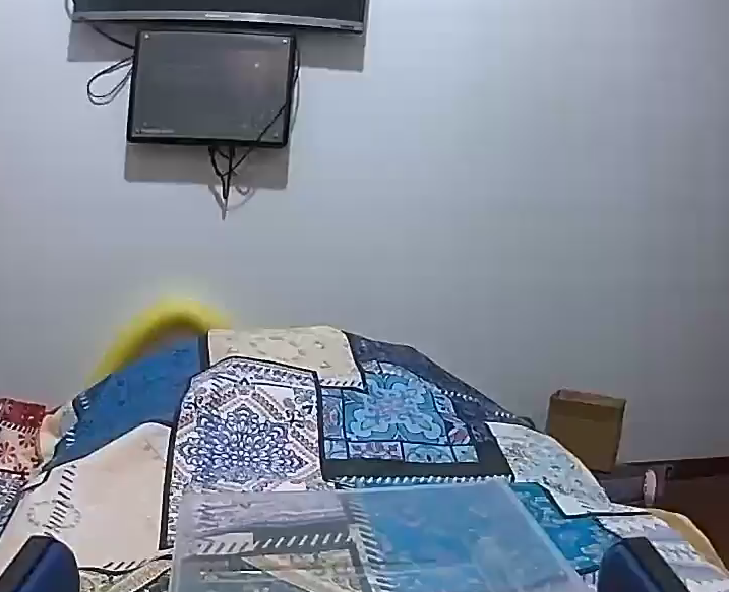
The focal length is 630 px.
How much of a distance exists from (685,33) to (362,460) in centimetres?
178.0

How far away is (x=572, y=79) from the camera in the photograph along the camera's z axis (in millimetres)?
1653

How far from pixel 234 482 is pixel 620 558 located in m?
0.55

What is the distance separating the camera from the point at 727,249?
6.105ft

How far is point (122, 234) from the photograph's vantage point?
4.969 feet

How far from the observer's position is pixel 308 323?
165.2 cm

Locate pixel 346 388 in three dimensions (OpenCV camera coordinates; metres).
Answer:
(-0.023, 0.118, 0.795)

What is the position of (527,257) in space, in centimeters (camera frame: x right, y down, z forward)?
(45.9, -11.5, 172.7)

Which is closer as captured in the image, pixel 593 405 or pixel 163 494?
pixel 163 494

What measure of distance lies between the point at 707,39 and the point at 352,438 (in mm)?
1827

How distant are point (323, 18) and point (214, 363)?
101.2 centimetres

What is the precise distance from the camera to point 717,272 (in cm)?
186.8

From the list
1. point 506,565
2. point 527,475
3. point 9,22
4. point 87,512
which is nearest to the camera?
point 506,565

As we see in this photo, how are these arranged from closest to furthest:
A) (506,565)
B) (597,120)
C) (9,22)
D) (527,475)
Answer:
(506,565)
(527,475)
(9,22)
(597,120)

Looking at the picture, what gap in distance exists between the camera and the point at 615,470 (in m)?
1.52

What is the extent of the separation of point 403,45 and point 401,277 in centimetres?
62.6

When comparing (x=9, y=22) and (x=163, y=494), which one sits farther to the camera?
(x=9, y=22)

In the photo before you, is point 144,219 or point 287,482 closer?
point 287,482

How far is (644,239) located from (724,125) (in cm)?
52.0

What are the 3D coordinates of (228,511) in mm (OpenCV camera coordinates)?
(-125, 196, 538)

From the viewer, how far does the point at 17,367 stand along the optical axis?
59.68 inches

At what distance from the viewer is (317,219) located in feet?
5.26

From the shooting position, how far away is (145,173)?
1.50 meters
